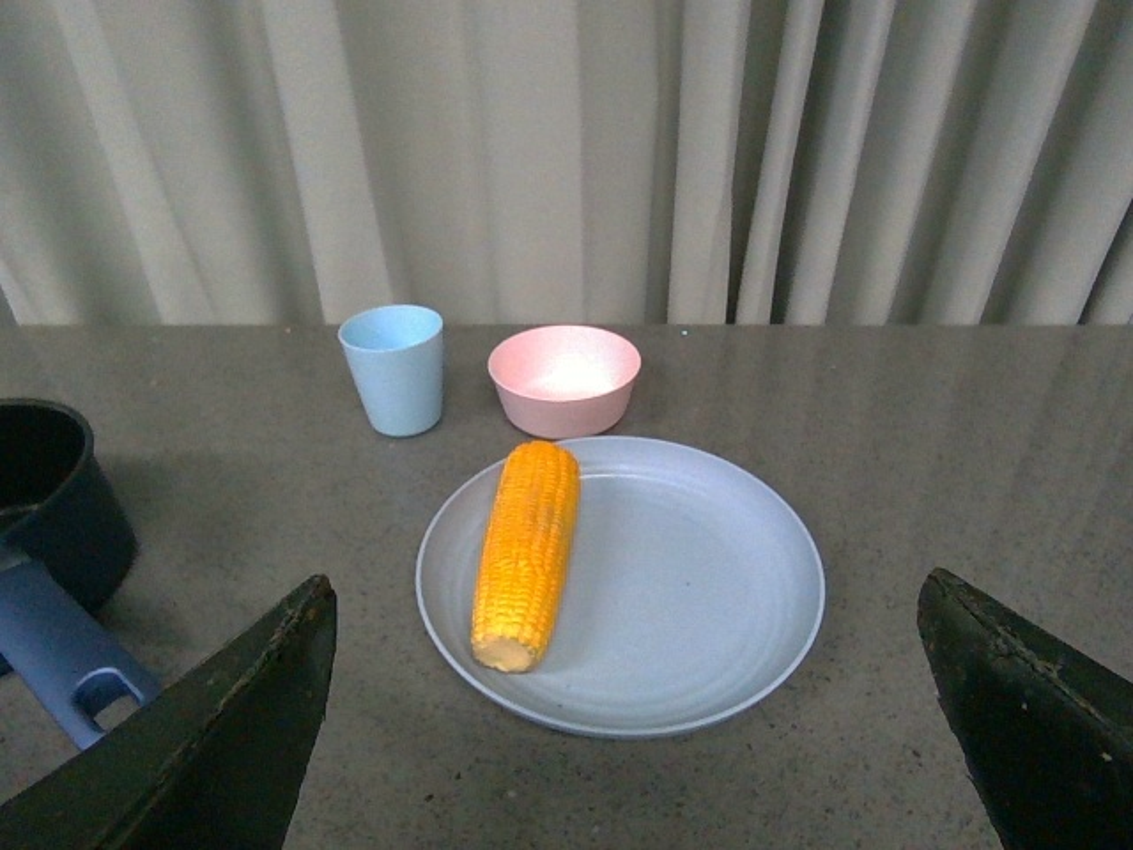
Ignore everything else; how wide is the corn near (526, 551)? Around 5 cm, I'd say.
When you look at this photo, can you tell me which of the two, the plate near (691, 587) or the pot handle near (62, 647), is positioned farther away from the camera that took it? The plate, I'd say.
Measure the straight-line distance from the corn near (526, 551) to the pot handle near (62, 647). About 21 cm, straight-line.
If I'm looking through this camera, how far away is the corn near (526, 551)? Somewhere near 38 cm.
